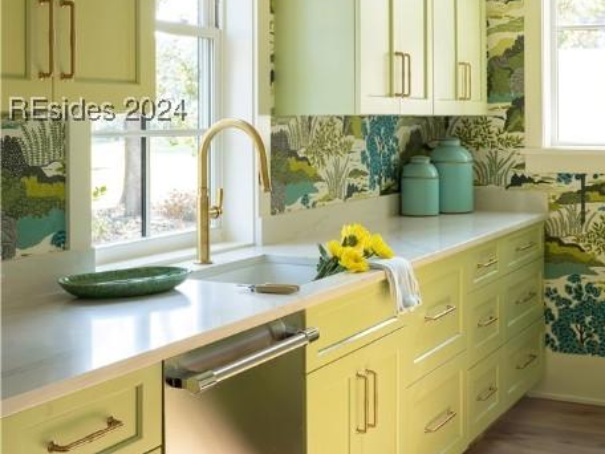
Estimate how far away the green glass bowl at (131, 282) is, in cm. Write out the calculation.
Edge pixels: (62, 289), (189, 275)
Actual span ~ 30.4 cm
Span in the image = sqrt((189 - 62)**2 + (289 - 275)**2) = 128 px
Focal length ~ 960 px
Distance from the camera = focal length * actual span / span in the image = 960 * 30.4 / 128 = 228.0 cm
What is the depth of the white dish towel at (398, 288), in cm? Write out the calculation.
Edge pixels: (378, 258), (410, 311)
Actual span ~ 18.2 cm
Span in the image = sqrt((410 - 378)**2 + (311 - 258)**2) = 62 px
Distance from the camera = focal length * actual span / span in the image = 960 * 18.2 / 62 = 281.8 cm
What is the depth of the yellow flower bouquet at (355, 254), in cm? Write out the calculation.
Edge pixels: (316, 266), (393, 254)
Actual span ~ 22.3 cm
Span in the image = sqrt((393 - 316)**2 + (266 - 254)**2) = 78 px
Distance from the camera = focal length * actual span / span in the image = 960 * 22.3 / 78 = 274.5 cm
